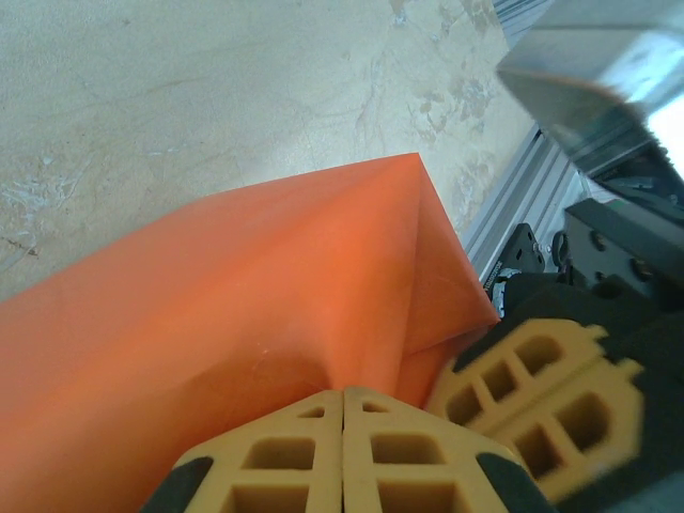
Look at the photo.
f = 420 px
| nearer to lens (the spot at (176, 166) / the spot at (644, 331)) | spot at (644, 331) |
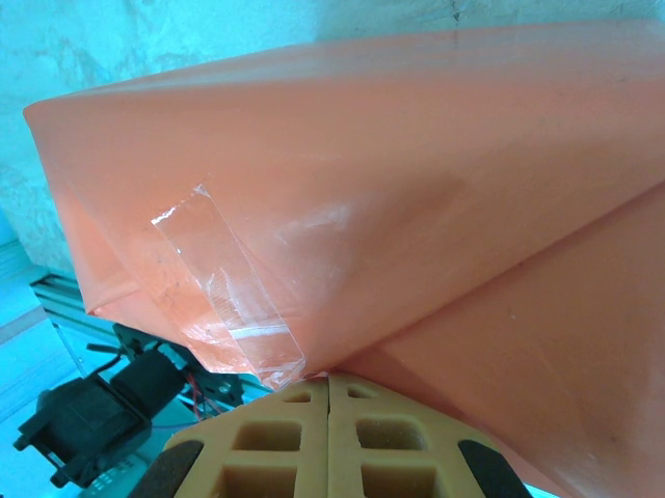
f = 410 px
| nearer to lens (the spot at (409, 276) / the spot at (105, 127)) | spot at (409, 276) |
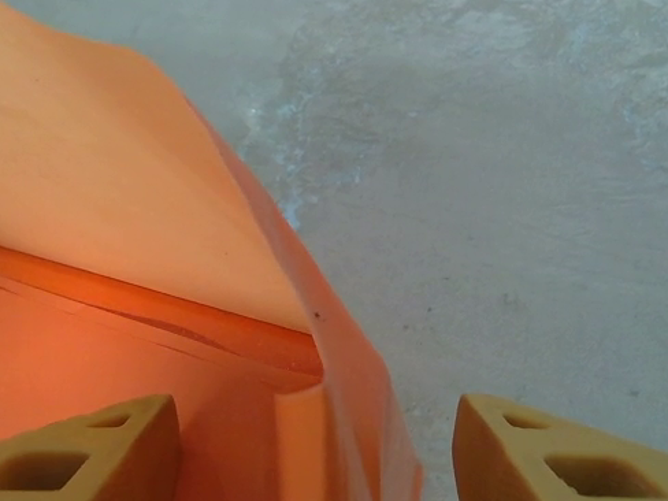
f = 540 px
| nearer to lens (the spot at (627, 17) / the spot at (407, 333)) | spot at (407, 333) |
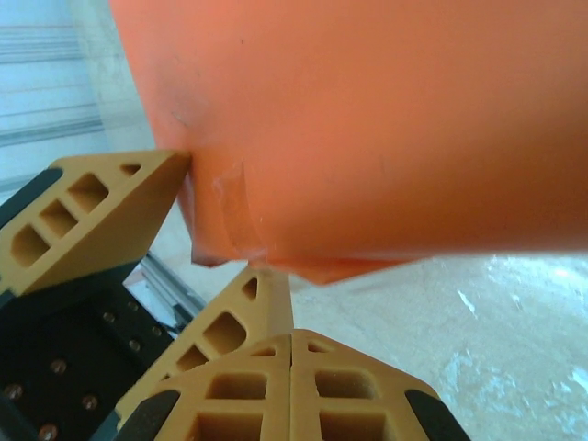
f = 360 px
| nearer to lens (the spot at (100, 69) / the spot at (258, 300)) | spot at (258, 300) |
